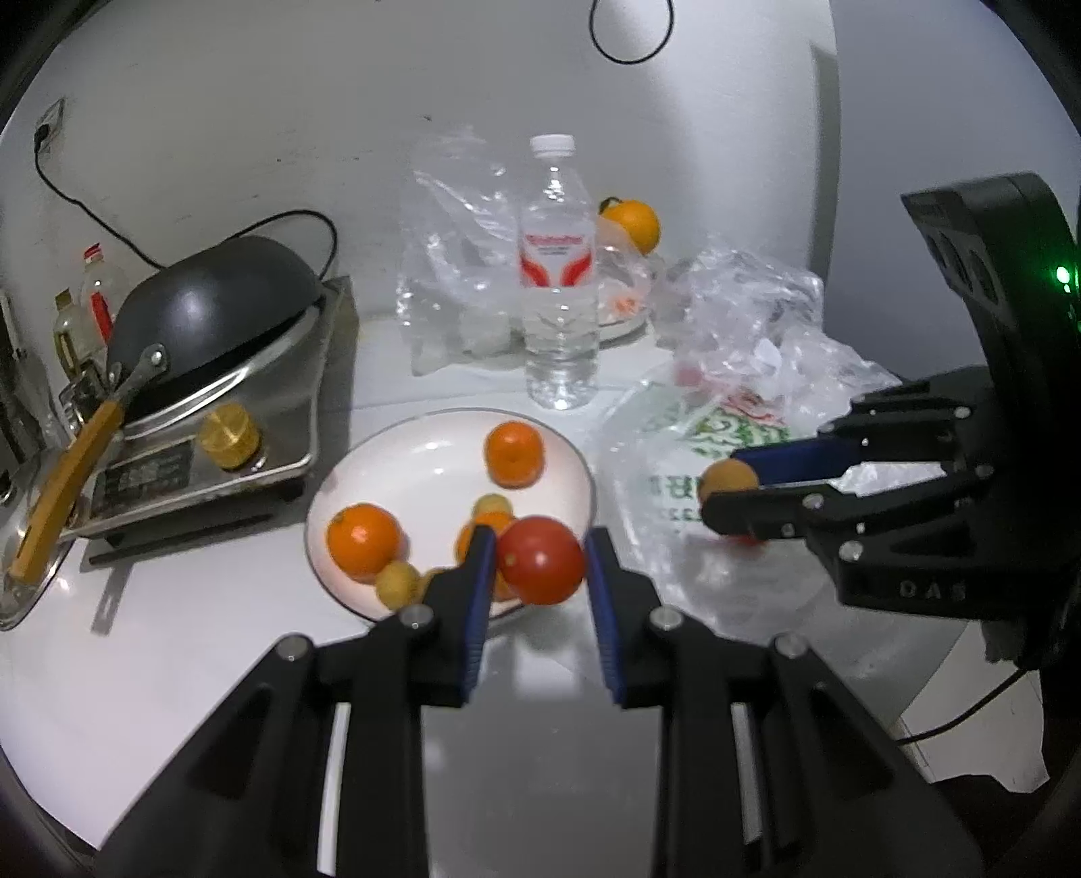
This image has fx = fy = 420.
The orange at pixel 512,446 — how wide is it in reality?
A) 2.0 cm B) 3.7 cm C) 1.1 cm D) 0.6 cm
B)
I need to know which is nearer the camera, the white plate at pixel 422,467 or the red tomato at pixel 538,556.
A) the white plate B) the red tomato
B)
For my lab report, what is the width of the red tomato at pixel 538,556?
2.3 cm
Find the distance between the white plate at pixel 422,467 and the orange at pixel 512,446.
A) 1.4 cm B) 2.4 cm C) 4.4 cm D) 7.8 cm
D)
